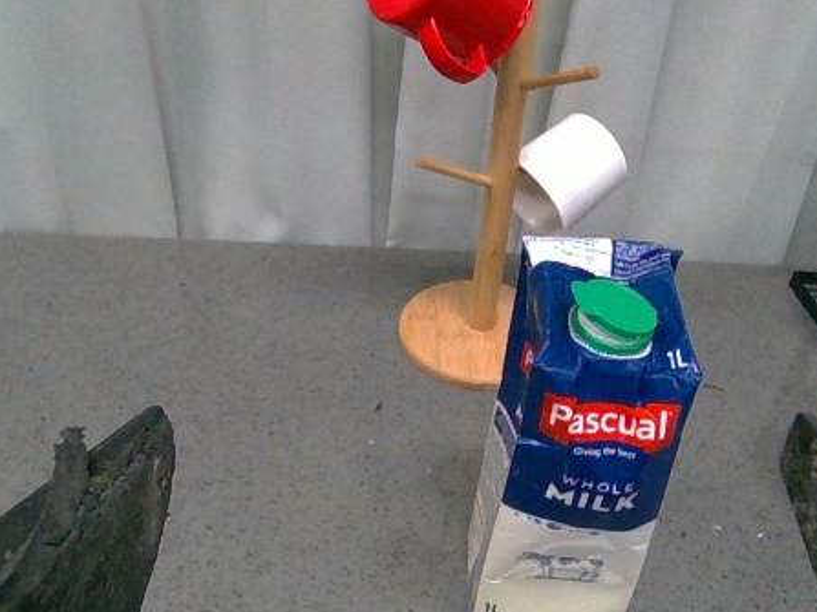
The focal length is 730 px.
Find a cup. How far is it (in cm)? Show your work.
Location: (571, 167)
Edge pixels: (517, 214), (609, 132)
Apparent size = sqrt((609 - 517)^2 + (214 - 132)^2) = 123 px
True size ≈ 8.7 cm
Depth = focal length * true size / apparent size = 730 * 8.7 / 123 = 51.6 cm
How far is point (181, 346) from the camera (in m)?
0.560
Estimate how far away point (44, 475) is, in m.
0.447
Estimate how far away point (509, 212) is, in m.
0.520
